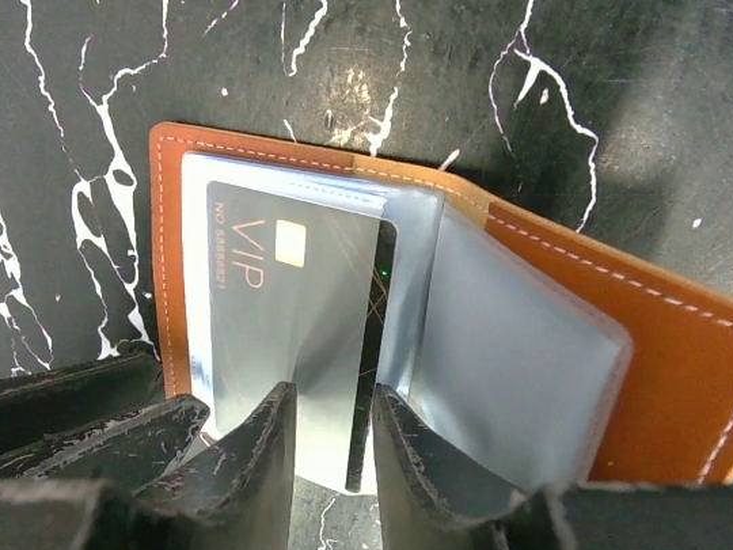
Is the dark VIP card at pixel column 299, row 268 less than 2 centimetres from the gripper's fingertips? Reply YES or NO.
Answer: NO.
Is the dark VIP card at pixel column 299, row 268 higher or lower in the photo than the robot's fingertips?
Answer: Higher.
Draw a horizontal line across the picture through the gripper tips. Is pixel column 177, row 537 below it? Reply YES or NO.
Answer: YES.
